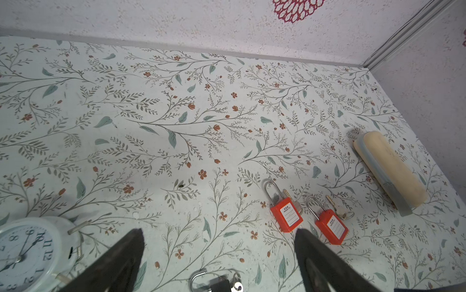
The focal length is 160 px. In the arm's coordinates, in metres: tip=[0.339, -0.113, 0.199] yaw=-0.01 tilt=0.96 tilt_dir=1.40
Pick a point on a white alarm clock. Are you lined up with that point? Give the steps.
White alarm clock: pixel (39, 244)
Spot straight below the gripper: (190, 237)
Gap right in the picture ≈ -0.180 m
Gap up in the picture ≈ -0.007 m
Picture right, in the arm's axes = (cos(yaw), sin(yaw)) = (cos(-0.01), sin(-0.01)) = (1.000, -0.010)
Picture up, in the arm's axes = (-sin(yaw), cos(yaw)) = (0.010, 1.000)
Move = gap right × picture right + gap up × picture up = -0.180 × (1.000, -0.010) + (-0.007) × (0.010, 1.000) = (-0.180, -0.005) m
Goal = tip + move = (0.339, -0.113) + (-0.180, -0.005) = (0.159, -0.118) m
Distance to move = √((-0.180)² + (-0.005)²) = 0.180 m
Lined up (within 0.02 m)? 0.180 ≥ 0.02, so no
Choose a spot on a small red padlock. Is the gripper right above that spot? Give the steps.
Small red padlock: pixel (285, 213)
Spot straight below the gripper: (190, 237)
Gap right in the picture ≈ 0.167 m
Gap up in the picture ≈ 0.033 m
Picture right, in the arm's axes = (cos(yaw), sin(yaw)) = (cos(-0.01), sin(-0.01)) = (1.000, -0.010)
Picture up, in the arm's axes = (-sin(yaw), cos(yaw)) = (0.010, 1.000)
Move = gap right × picture right + gap up × picture up = 0.167 × (1.000, -0.010) + 0.033 × (0.010, 1.000) = (0.167, 0.031) m
Goal = tip + move = (0.339, -0.113) + (0.167, 0.031) = (0.506, -0.082) m
Distance to move = √(0.167² + 0.031²) = 0.170 m
Lined up (within 0.02 m)? 0.170 ≥ 0.02, so no
